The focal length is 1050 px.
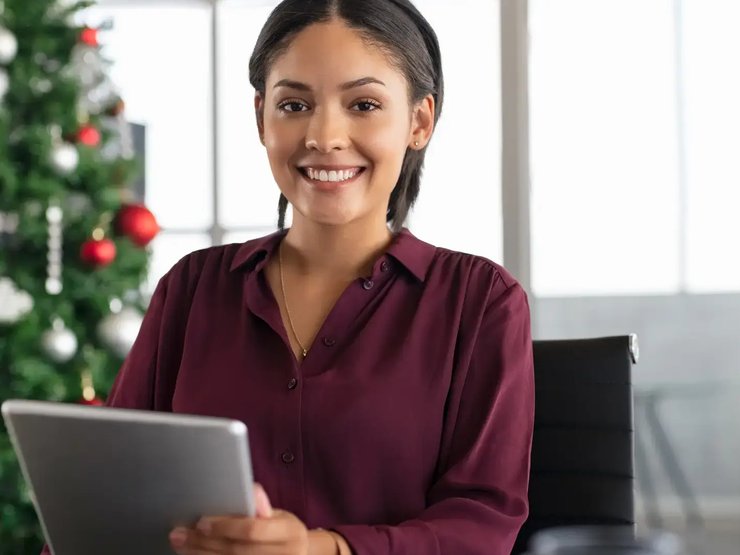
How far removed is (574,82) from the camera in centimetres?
360

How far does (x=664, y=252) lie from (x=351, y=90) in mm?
2392

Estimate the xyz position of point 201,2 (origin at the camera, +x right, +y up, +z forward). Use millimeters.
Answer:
(-665, 1084, 4140)

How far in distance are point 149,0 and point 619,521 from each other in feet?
11.2

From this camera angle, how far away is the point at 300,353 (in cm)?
139

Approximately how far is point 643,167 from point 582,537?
3142 millimetres

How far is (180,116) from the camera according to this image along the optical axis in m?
4.14

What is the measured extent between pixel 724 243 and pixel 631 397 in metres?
2.27

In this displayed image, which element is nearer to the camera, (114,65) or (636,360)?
(636,360)

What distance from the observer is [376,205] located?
145 centimetres

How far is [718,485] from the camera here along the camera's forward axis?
3.45 m

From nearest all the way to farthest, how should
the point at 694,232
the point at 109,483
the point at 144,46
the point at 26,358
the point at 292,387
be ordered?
the point at 109,483 < the point at 292,387 < the point at 26,358 < the point at 694,232 < the point at 144,46

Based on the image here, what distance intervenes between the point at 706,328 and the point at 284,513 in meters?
2.73

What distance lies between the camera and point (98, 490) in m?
0.95

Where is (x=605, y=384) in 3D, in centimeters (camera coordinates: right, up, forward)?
(31, -14, 136)

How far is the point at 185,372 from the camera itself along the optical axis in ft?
4.54

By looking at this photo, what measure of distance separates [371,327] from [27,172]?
5.90 ft

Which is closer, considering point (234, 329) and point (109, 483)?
point (109, 483)

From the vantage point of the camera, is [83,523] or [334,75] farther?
[334,75]

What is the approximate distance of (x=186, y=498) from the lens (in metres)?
0.92

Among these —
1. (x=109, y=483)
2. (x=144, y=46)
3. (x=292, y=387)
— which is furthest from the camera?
(x=144, y=46)

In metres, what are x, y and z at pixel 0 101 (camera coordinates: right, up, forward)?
(-1.00, 0.48, 2.87)

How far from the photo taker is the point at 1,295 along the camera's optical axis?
2869 mm
